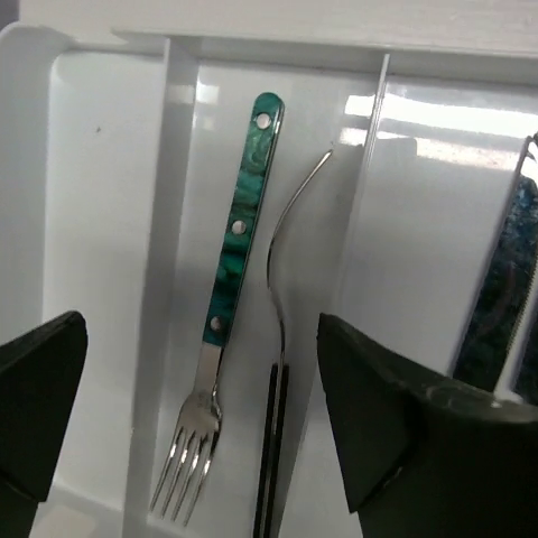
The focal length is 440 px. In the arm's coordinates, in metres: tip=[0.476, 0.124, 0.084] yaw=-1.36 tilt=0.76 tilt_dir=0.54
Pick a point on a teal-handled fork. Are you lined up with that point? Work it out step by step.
Teal-handled fork: pixel (191, 454)
Where the gripper would land, going straight down: (240, 289)
Gap right in the image ≈ -0.031 m
Gap up in the image ≈ -0.098 m
Image right, in the arm's axes = (cos(yaw), sin(yaw)) = (cos(-1.36), sin(-1.36)) = (0.209, -0.978)
Image up, in the arm's axes = (-sin(yaw), cos(yaw)) = (0.978, 0.209)
Move = gap right × image right + gap up × image up = -0.031 × (0.209, -0.978) + (-0.098) × (0.978, 0.209) = (-0.102, 0.010) m
Target = tip + move = (0.476, 0.124) + (-0.102, 0.010) = (0.374, 0.134) m
Length of the move = √((-0.102)² + 0.010²) = 0.102 m
Lined up (within 0.02 m)? 0.102 ≥ 0.02, so no
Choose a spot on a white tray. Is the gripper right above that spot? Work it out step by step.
White tray: pixel (118, 142)
Where the gripper would land, going straight down: (240, 289)
Gap right in the image ≈ -0.063 m
Gap up in the image ≈ 0.068 m
Image right, in the arm's axes = (cos(yaw), sin(yaw)) = (cos(-1.36), sin(-1.36)) = (0.209, -0.978)
Image up, in the arm's axes = (-sin(yaw), cos(yaw)) = (0.978, 0.209)
Move = gap right × image right + gap up × image up = -0.063 × (0.209, -0.978) + 0.068 × (0.978, 0.209) = (0.053, 0.076) m
Target = tip + move = (0.476, 0.124) + (0.053, 0.076) = (0.529, 0.200) m
Length of the move = √(0.053² + 0.076²) = 0.093 m
Lined up (within 0.02 m)? 0.093 ≥ 0.02, so no
